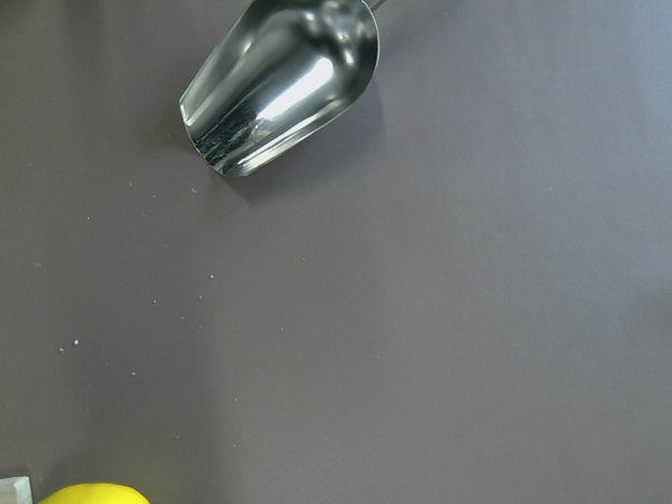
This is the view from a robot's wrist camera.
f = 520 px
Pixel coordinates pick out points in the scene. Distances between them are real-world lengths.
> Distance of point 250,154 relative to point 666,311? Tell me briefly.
Approximately 31.6 centimetres.
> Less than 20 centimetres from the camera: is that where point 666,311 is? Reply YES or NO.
NO
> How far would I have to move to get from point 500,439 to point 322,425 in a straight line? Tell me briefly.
Straight line: 12.4 centimetres.
